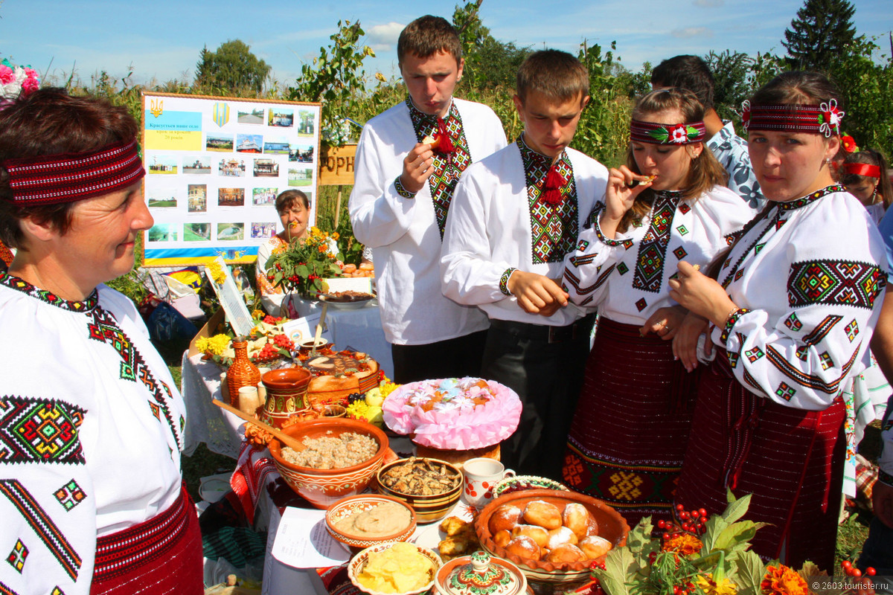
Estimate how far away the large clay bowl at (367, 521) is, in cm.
165.8
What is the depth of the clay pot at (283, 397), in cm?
234.8
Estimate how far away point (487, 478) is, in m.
1.801
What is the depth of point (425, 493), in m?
1.724
